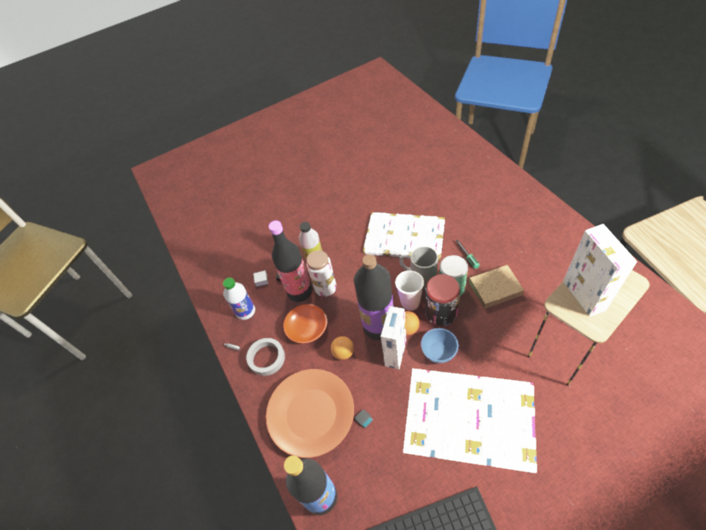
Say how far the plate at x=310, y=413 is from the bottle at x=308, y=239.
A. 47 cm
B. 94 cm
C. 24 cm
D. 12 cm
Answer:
A
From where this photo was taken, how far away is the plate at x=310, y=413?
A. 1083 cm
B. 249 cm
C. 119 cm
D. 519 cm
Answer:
C
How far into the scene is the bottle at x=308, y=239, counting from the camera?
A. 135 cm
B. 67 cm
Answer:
A
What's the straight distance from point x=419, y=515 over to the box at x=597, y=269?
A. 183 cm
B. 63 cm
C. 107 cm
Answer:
B
